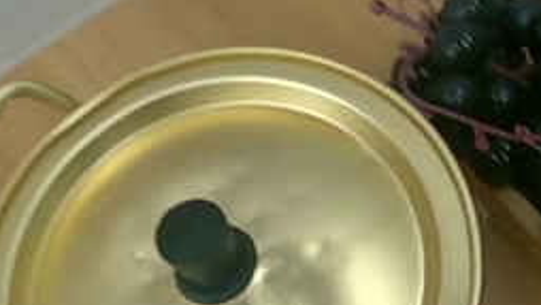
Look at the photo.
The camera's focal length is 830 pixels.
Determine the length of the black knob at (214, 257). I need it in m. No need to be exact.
About 0.03 meters
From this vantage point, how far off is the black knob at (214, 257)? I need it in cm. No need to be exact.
About 24 centimeters
